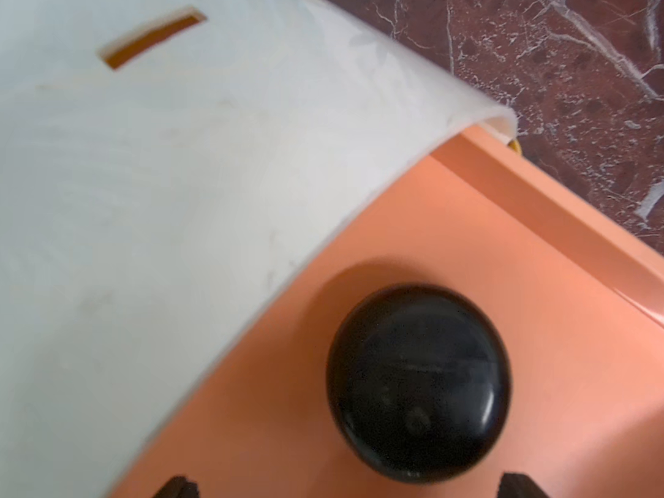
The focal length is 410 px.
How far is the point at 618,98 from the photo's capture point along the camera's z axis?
28.7 cm

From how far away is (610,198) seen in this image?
0.910ft

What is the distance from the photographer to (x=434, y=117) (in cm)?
8.2

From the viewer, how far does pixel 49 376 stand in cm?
6.2

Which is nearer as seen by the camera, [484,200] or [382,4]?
[484,200]

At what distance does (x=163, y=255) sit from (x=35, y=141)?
0.116ft

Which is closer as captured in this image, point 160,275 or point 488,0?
point 160,275

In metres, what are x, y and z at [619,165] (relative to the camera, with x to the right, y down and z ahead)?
(0.200, -0.054, 0.280)

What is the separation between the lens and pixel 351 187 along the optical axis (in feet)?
0.223

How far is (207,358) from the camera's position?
59mm

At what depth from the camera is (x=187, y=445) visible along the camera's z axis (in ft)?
0.428

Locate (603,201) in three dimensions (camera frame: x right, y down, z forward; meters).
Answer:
(0.188, -0.030, 0.278)

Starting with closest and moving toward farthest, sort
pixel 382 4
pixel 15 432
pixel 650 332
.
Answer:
pixel 15 432, pixel 650 332, pixel 382 4

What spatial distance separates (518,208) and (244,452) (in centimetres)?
10.6

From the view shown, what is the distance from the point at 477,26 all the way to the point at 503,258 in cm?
26.9

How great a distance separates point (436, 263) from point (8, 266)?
0.330 feet

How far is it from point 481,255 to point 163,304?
0.302ft

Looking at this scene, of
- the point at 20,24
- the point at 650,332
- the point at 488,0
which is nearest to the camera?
the point at 20,24

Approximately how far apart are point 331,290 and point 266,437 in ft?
0.153

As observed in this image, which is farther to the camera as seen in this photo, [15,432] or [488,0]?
[488,0]

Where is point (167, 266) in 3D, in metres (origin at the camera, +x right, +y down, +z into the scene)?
(-0.025, 0.003, 0.064)

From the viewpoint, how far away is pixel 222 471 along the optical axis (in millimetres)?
128

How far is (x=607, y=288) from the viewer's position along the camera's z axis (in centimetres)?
11.5
